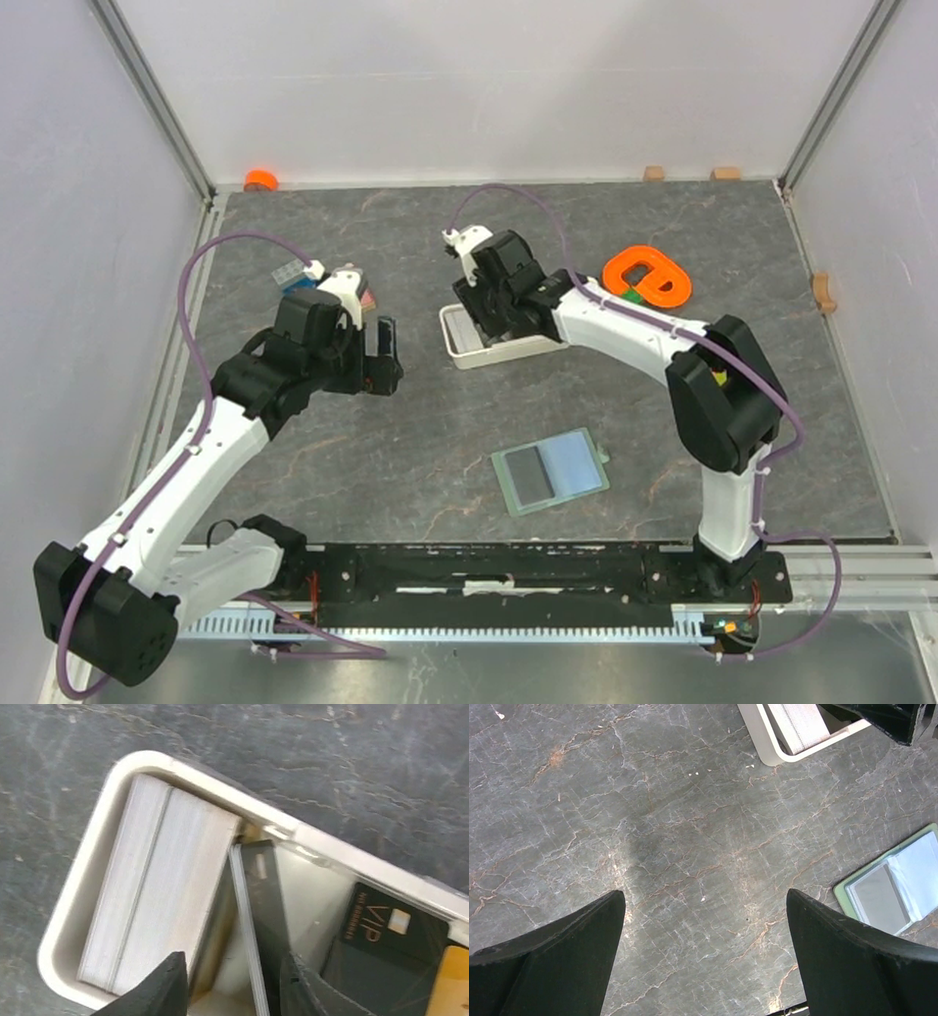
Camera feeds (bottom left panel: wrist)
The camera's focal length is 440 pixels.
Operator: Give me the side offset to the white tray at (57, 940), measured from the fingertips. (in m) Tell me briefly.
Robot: Approximately 0.067 metres left.
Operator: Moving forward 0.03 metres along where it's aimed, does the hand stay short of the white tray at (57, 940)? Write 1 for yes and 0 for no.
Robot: 0
